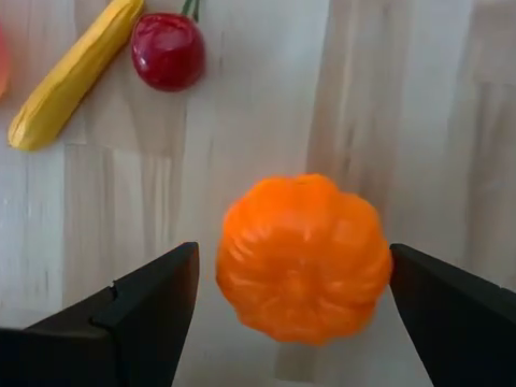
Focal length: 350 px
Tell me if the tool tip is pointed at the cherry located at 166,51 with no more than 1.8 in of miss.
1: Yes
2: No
2
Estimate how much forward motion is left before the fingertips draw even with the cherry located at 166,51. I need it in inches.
0.4 in
